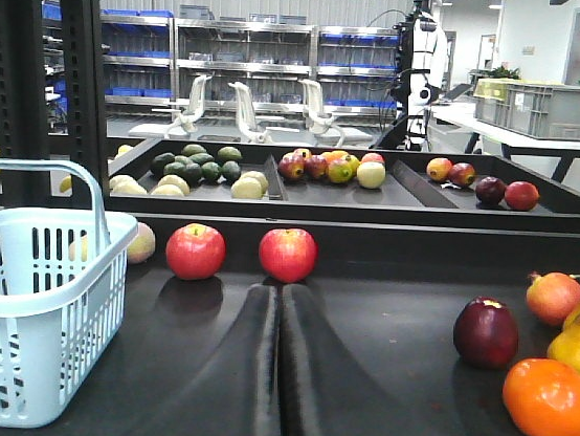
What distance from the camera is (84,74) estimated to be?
914mm

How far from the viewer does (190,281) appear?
0.863 metres

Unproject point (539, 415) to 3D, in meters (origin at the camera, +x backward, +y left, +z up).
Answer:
(-0.523, -0.242, -0.191)

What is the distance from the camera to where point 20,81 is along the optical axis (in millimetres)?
939

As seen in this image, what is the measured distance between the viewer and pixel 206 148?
5.704 feet

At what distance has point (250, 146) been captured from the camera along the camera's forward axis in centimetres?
175.0

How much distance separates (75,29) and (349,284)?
2.125 ft

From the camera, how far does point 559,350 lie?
632 millimetres

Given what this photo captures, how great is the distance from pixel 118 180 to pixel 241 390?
3.787 feet

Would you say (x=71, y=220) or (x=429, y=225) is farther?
(x=429, y=225)

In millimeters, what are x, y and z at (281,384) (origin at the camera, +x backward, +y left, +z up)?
(-111, 2, -35)

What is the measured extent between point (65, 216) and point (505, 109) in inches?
88.98

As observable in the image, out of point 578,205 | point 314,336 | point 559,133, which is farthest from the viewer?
point 559,133

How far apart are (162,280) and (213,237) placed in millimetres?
112

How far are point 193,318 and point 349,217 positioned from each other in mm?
445

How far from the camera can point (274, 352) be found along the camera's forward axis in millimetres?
98

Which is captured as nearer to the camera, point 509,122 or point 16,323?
point 16,323

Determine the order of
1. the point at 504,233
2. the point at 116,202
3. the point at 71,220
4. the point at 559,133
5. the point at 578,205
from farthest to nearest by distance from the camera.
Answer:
the point at 559,133 > the point at 578,205 > the point at 116,202 > the point at 504,233 > the point at 71,220

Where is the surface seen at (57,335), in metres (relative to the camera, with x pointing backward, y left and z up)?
(-0.491, 0.219, -0.110)

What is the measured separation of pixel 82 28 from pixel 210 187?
0.611 m

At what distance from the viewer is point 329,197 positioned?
1.396 meters

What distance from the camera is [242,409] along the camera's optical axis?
2.78 inches
